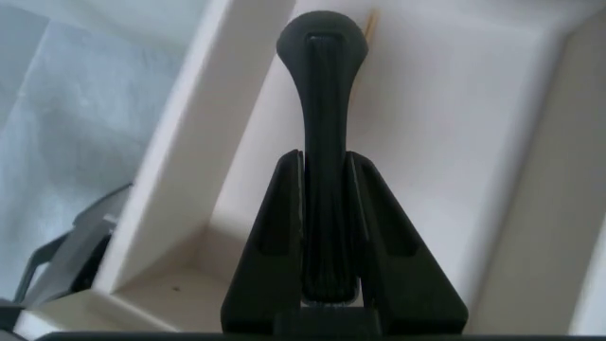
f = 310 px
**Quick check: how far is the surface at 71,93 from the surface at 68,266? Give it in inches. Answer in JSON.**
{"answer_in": 25.5}

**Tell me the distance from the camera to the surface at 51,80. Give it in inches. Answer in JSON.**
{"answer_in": 39.0}

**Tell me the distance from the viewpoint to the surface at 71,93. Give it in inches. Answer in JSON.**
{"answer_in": 38.5}

